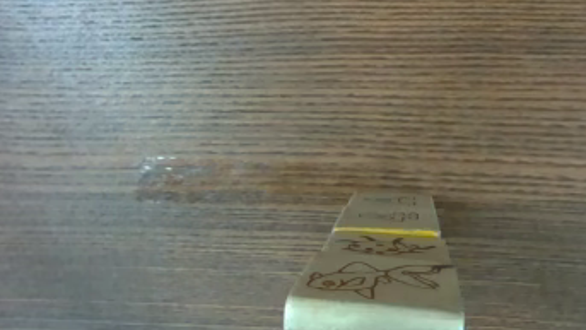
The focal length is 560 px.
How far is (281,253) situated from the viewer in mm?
220

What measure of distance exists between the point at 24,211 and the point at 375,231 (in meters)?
0.160

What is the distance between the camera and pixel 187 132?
22.2cm

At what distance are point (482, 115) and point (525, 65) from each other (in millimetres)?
23

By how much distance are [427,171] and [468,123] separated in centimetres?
2.3

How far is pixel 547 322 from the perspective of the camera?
201mm

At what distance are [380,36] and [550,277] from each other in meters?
0.111

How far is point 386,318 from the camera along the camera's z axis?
9.1 centimetres

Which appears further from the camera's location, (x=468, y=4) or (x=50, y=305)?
(x=50, y=305)

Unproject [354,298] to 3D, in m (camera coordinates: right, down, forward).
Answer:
(0.011, 0.023, 0.096)

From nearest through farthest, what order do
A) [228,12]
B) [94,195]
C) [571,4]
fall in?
[571,4] < [228,12] < [94,195]

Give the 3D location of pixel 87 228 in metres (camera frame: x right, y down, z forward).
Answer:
(-0.081, 0.025, 0.236)

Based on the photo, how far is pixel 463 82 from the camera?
19.7 centimetres

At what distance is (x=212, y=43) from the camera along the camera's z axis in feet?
0.704

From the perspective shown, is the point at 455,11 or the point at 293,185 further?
the point at 293,185

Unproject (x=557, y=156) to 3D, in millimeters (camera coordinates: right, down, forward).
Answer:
(97, -3, 193)

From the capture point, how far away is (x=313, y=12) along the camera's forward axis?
20.5 centimetres

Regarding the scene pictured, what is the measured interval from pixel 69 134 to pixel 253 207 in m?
0.079

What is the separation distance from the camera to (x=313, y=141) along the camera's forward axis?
0.211 meters

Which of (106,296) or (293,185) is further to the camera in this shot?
(106,296)

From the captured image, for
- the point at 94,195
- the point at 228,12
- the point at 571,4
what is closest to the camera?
the point at 571,4

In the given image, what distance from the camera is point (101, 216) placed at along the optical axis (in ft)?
0.767

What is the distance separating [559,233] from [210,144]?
0.137m
